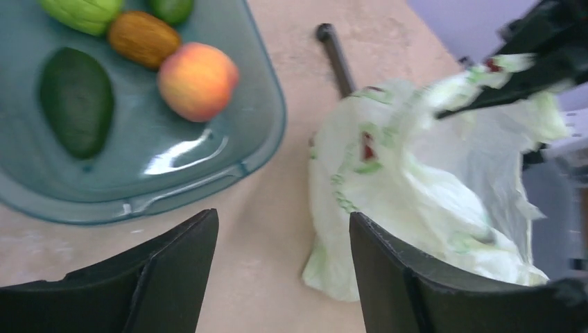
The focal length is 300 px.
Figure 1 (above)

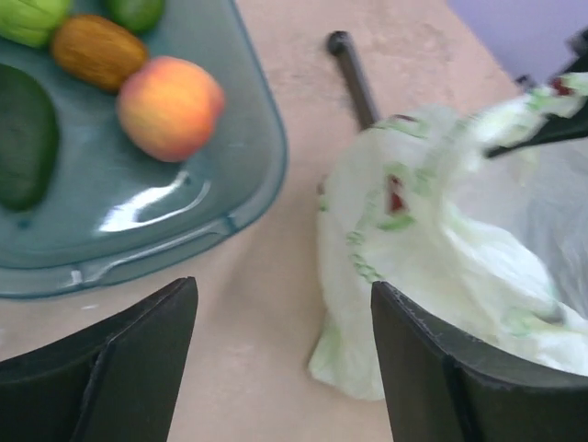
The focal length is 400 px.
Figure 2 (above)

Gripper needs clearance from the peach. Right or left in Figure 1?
right
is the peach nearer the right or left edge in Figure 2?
left
